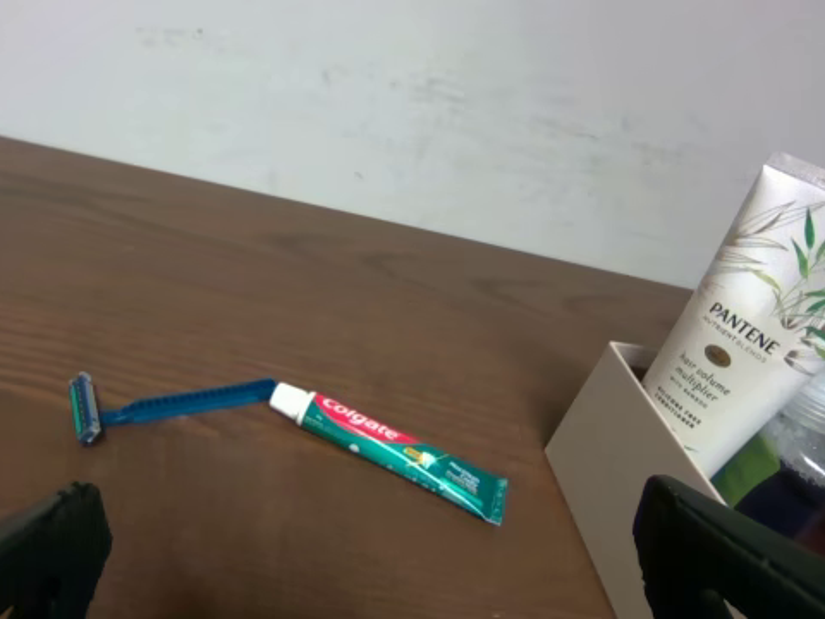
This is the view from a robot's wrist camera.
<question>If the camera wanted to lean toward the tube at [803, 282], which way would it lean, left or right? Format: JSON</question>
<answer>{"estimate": "right"}</answer>
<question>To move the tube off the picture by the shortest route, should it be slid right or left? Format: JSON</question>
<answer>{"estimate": "right"}</answer>
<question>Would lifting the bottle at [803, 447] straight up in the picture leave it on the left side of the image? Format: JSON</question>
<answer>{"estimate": "no"}</answer>
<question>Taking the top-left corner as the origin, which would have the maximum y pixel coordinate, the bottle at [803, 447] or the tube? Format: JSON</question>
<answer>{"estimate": "the bottle"}</answer>
